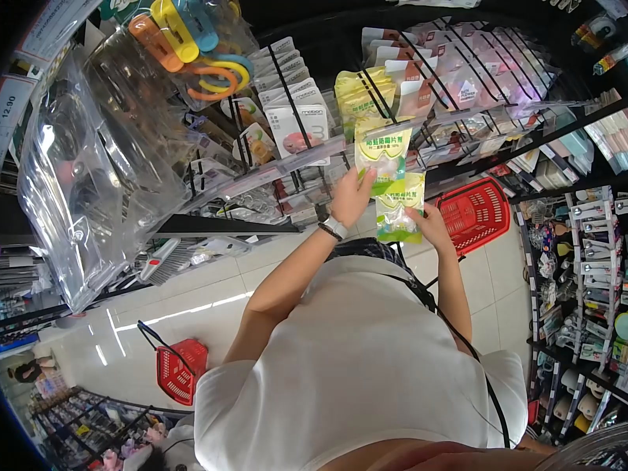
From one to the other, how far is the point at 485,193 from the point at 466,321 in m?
1.164

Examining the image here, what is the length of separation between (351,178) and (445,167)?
3.730ft

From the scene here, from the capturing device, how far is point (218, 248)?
93.2 centimetres

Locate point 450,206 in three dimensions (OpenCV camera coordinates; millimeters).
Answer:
(902, -194, 1410)

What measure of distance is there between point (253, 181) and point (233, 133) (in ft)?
0.746

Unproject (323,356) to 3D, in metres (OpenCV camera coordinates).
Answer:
(0.007, 0.120, 0.219)

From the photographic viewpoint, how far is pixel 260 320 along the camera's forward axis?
355 mm

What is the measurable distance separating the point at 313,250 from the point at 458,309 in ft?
1.017

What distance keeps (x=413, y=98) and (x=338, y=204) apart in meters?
0.259

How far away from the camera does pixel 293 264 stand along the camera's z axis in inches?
15.85

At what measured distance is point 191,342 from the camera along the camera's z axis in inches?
63.31

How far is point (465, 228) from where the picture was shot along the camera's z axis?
136.9 centimetres

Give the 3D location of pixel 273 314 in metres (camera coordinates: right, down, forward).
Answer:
(-0.066, 0.125, 0.369)

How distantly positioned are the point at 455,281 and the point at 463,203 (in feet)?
4.157

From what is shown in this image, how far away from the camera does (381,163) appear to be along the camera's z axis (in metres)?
0.407

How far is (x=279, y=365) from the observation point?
0.213 metres

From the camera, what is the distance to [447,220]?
139.6 centimetres

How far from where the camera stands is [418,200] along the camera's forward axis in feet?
1.588
